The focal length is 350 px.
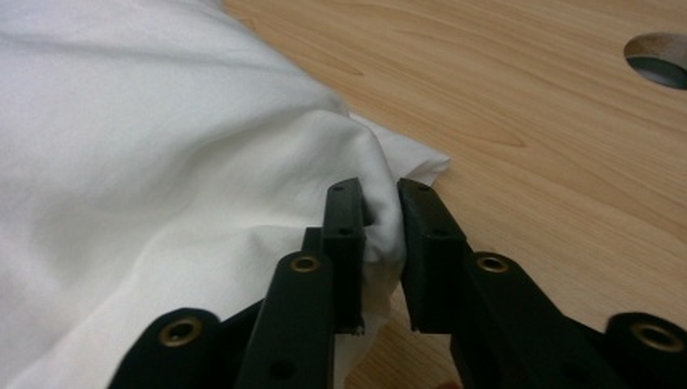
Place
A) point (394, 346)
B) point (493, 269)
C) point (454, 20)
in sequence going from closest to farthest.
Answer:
point (493, 269), point (394, 346), point (454, 20)

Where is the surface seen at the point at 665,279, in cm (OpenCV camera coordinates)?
(12.4, 3.3, 13.5)

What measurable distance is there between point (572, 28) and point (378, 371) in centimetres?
23.0

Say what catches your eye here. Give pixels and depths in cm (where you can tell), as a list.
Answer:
- cloth [162,146]
- tabletop [525,104]: 18.7 cm

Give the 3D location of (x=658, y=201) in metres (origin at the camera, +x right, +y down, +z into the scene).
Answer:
(0.137, 0.003, 0.151)

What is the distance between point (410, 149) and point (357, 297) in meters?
0.11

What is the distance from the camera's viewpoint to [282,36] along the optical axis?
236 millimetres

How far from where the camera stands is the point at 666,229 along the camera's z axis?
5.71 inches

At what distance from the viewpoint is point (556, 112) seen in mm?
182

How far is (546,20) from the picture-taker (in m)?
0.22

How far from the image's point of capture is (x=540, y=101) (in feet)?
0.61

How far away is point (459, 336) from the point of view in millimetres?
74

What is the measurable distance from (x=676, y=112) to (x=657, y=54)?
0.05 meters

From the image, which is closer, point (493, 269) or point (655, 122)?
point (493, 269)

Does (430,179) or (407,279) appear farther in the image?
(430,179)

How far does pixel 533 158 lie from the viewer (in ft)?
0.55

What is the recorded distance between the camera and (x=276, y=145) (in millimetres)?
113

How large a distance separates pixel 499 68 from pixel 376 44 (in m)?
0.08
